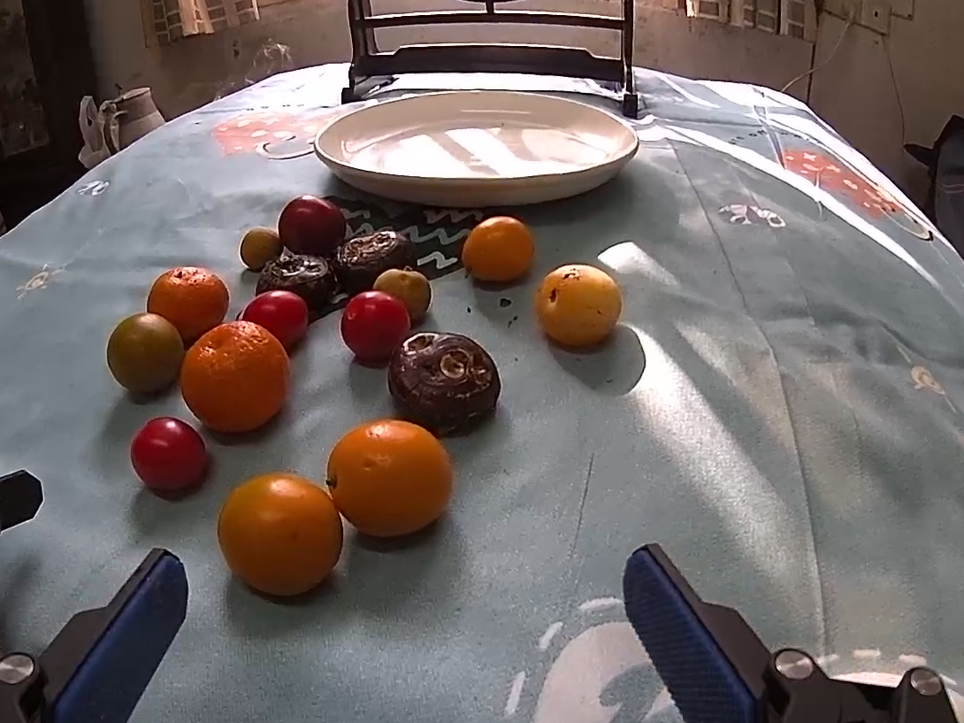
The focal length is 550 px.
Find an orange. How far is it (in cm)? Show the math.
Location: (386, 474)
Opposite edges: (333, 499), (448, 455)
Apparent size = √((448 - 333)² + (499 - 455)²) = 123 px
True size ≈ 3.8 cm
Distance from the camera = focal length · true size / apparent size = 550 · 3.8 / 123 = 17.0 cm
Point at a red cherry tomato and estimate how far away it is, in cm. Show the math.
Location: (377, 318)
Opposite edges: (351, 350), (395, 298)
Apparent size = √((395 - 351)² + (350 - 298)²) = 68 px
True size ≈ 3.0 cm
Distance from the camera = focal length · true size / apparent size = 550 · 3.0 / 68 = 24.3 cm
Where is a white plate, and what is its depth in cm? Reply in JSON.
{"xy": [455, 150], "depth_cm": 42.3}
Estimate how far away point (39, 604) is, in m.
0.15
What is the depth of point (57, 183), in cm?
141.4
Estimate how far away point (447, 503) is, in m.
0.17
